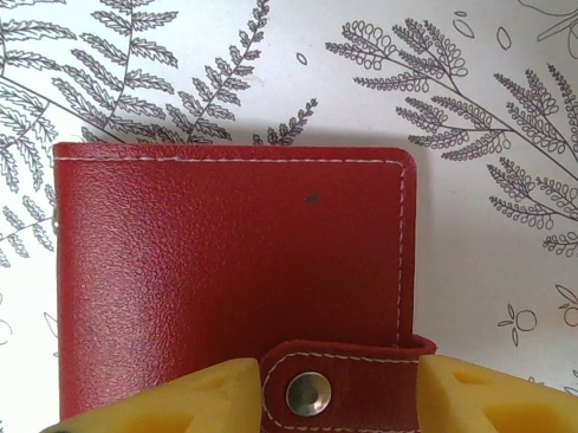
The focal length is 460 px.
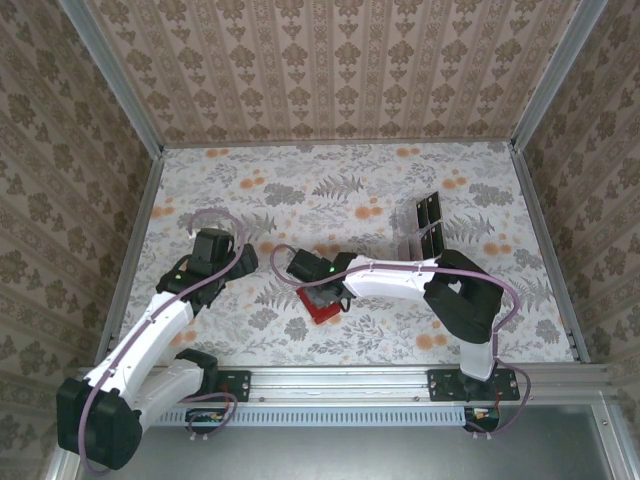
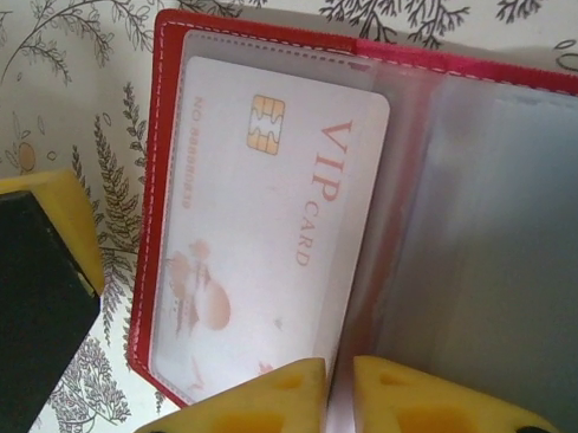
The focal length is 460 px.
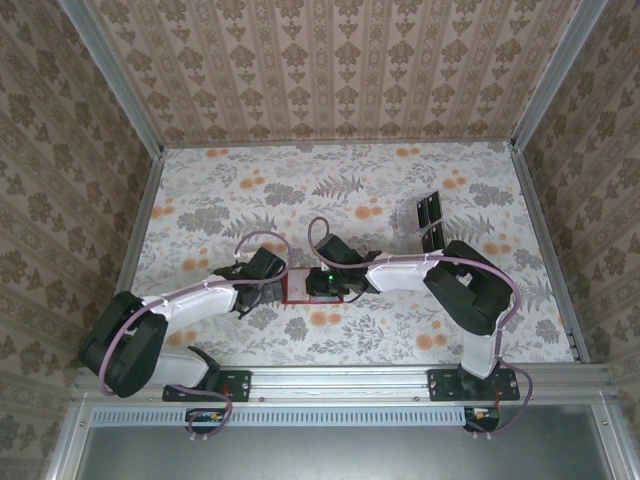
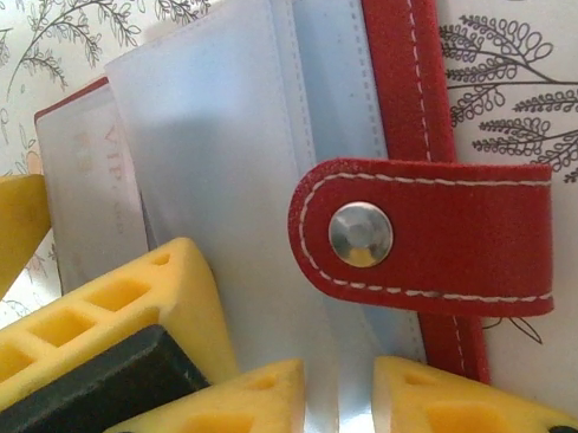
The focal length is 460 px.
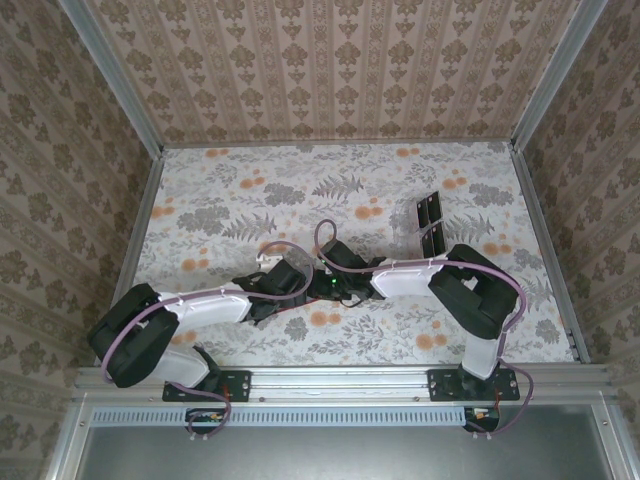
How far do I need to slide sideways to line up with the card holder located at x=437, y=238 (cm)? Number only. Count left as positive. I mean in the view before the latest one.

-1.5

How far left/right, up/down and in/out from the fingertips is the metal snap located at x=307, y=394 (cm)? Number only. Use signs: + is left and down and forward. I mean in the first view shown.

(0.6, 0.1, -0.4)

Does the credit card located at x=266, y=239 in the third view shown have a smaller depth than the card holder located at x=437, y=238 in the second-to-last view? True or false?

False

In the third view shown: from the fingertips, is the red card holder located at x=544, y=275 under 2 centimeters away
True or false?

False

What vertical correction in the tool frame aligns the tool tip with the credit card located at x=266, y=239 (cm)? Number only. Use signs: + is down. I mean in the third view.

-1.7

